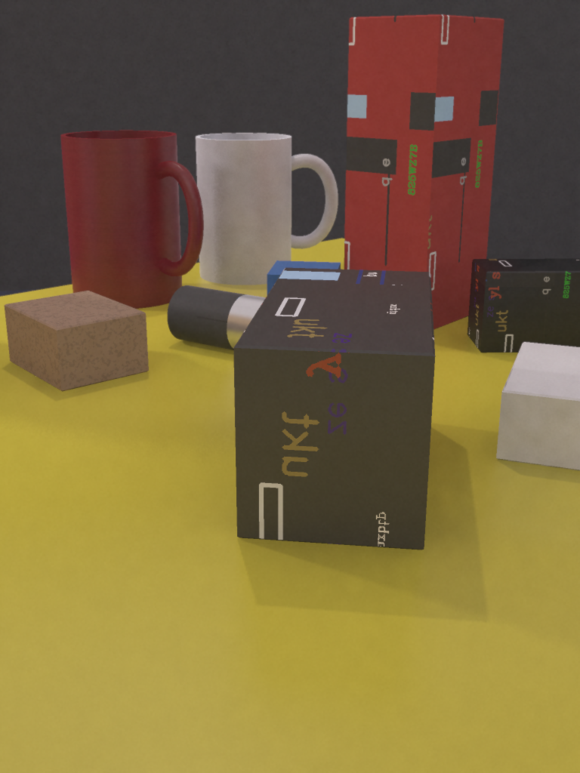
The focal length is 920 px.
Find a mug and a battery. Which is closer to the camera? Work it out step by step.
Mug: pixel (128, 215), depth ≈ 60.6 cm
Battery: pixel (211, 315), depth ≈ 52.5 cm
Compare the depths: 52.5 < 60.6
Answer: battery
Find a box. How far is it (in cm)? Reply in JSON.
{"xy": [77, 339], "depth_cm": 46.8}
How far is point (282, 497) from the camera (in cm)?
31.9
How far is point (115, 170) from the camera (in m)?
0.595
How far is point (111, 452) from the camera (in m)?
0.399
